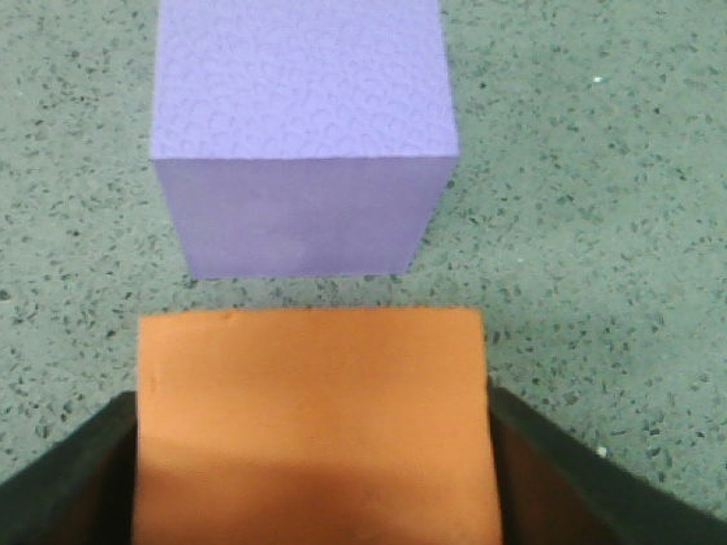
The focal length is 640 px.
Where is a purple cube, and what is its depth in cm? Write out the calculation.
Location: (306, 135)
Opposite edges: (152, 139), (457, 139)
Apparent size = 457 - 152 = 305 px
Real size ≈ 5.9 cm
Distance from the camera = focal length · real size / apparent size = 640 · 5.9 / 305 = 12.4 cm
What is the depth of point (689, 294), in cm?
18.0
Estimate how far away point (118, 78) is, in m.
0.202
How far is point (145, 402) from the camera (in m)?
0.099
